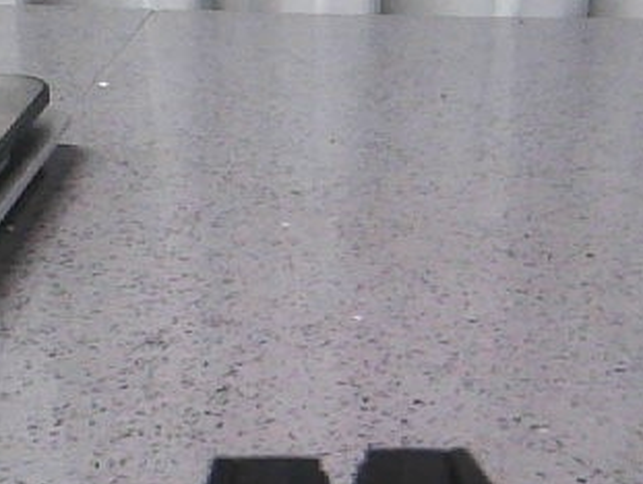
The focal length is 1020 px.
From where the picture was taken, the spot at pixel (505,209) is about 42.5 cm away.
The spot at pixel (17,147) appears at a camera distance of 41.3 cm.
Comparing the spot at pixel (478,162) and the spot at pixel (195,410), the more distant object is the spot at pixel (478,162).
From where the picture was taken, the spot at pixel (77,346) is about 31.9 cm away.
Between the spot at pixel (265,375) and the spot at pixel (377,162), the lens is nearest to the spot at pixel (265,375).
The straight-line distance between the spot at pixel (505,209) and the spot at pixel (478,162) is 5.6 cm.
